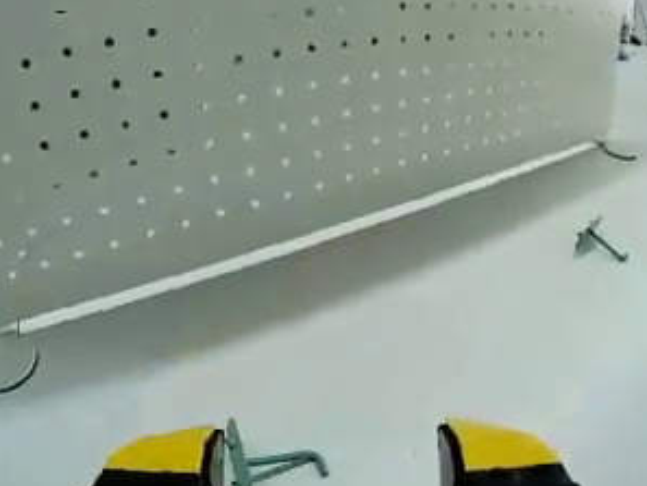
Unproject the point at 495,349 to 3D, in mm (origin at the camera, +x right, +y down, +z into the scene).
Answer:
(104, 66, 261)

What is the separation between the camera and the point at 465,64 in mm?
358

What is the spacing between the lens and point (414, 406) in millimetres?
232

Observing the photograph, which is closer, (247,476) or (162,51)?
(247,476)

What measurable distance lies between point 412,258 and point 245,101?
169 mm

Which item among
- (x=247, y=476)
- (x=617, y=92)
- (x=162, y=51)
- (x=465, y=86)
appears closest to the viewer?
(x=247, y=476)

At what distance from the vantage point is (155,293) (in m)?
0.321

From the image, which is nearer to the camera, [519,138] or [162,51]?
[162,51]

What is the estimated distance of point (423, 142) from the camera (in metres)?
0.377

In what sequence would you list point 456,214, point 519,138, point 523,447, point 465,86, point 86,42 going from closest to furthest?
point 523,447 → point 86,42 → point 465,86 → point 456,214 → point 519,138

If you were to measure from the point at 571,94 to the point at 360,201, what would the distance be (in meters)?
0.301

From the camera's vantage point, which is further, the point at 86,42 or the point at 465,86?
the point at 465,86

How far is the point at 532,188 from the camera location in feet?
1.424

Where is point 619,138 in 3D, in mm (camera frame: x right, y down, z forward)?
(430, -144, 555)

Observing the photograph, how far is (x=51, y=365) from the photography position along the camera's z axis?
25.7 cm

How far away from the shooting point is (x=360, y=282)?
325 mm

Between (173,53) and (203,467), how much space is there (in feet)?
0.770

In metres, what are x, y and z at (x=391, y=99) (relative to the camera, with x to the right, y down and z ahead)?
(0.052, -0.110, 0.340)

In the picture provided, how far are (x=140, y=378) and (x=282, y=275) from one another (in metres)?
0.129

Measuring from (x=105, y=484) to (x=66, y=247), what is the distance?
0.770 ft

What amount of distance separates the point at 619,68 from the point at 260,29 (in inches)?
46.41

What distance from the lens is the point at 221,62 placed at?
264 millimetres

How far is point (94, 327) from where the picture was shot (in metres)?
0.288
